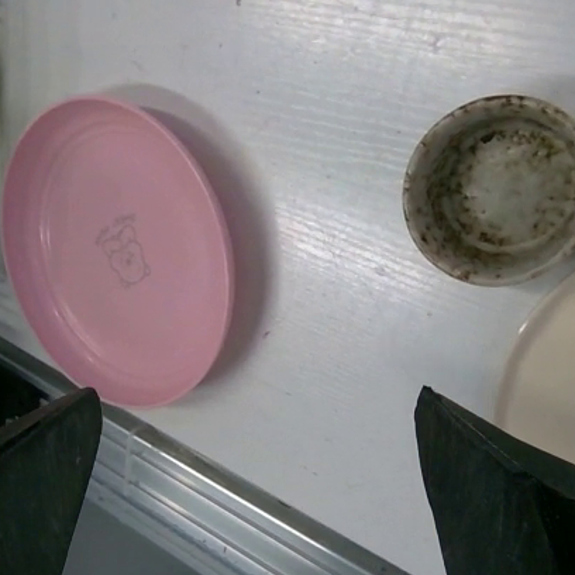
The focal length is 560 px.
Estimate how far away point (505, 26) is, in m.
0.230
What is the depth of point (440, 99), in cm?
25.0
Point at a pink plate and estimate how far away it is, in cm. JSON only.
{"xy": [116, 247], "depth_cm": 37.2}
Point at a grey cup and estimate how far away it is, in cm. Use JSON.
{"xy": [502, 186], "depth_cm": 24.2}
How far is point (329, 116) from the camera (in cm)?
27.8
